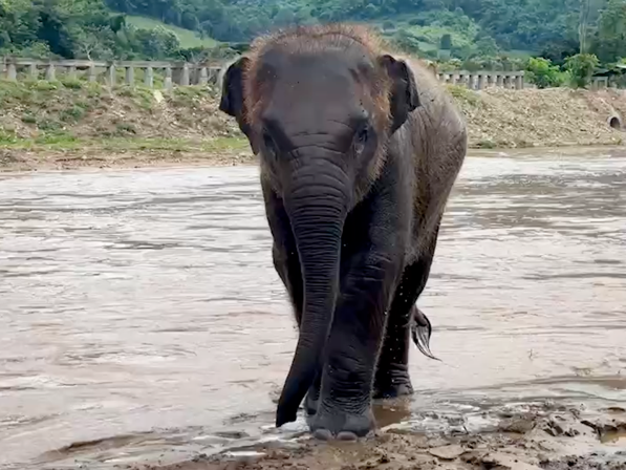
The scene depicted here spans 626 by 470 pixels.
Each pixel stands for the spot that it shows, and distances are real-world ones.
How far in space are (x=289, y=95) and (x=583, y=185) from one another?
19.9 m

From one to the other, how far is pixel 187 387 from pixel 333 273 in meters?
2.02

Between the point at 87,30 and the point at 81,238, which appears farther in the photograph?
the point at 87,30

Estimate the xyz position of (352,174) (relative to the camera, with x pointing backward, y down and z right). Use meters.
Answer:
(-5.38, -0.26, 0.17)

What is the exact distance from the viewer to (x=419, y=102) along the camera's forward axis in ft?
19.9

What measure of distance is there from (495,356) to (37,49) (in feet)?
180

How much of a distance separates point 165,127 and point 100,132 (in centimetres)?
275

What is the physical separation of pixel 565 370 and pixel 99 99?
3266 centimetres

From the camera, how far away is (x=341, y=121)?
5.30 metres

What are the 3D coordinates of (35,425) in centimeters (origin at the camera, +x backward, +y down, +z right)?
(-612, 93, -135)

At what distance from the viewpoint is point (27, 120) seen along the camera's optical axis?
1400 inches

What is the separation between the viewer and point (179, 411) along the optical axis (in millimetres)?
6409

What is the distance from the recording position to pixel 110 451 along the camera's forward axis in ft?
18.5

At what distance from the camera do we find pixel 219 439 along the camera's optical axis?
5818 millimetres

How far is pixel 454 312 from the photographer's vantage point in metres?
9.41

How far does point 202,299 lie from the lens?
10090mm

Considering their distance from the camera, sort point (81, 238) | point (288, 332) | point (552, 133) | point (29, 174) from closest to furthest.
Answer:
point (288, 332) → point (81, 238) → point (29, 174) → point (552, 133)

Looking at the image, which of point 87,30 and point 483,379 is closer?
point 483,379

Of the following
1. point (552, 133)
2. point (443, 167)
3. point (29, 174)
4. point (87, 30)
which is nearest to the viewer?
point (443, 167)

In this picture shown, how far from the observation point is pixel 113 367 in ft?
24.5

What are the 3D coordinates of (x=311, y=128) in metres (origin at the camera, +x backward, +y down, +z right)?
(-5.25, -0.45, 0.00)

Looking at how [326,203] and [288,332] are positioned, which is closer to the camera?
[326,203]

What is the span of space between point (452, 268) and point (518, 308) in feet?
7.76
